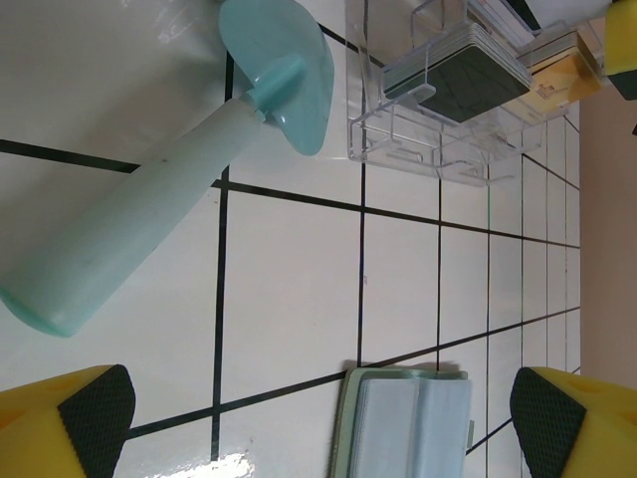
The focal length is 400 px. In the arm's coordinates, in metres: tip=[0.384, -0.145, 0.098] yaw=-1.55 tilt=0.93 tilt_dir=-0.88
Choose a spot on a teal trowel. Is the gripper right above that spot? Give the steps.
Teal trowel: at (273, 39)
Where the gripper would land: (158, 337)
Offset right in the image: about 0.034 m
Offset up in the image: about 0.125 m
Image right, in the arm's axes = (cos(yaw), sin(yaw)) = (cos(-1.55), sin(-1.55)) = (0.021, -1.000)
Image up, in the arm's axes = (-sin(yaw), cos(yaw)) = (1.000, 0.021)
Move = offset right * image right + offset up * image up = 0.034 * (0.021, -1.000) + 0.125 * (1.000, 0.021) = (0.126, -0.031) m
New position = tip + move = (0.384, -0.145) + (0.126, -0.031) = (0.510, -0.176) m
Length of the move = sqrt(0.126^2 + (-0.031)^2) = 0.130 m
Lined up (within 0.02 m)? 0.130 >= 0.02, so no
